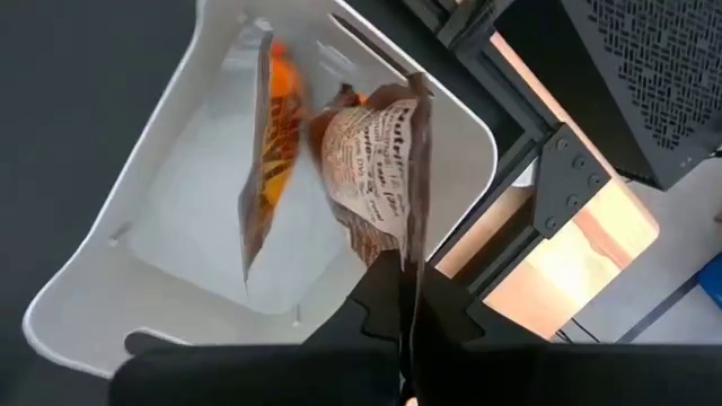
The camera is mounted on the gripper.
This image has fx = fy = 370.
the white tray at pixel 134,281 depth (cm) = 21
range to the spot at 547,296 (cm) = 32
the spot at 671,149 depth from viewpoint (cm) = 62
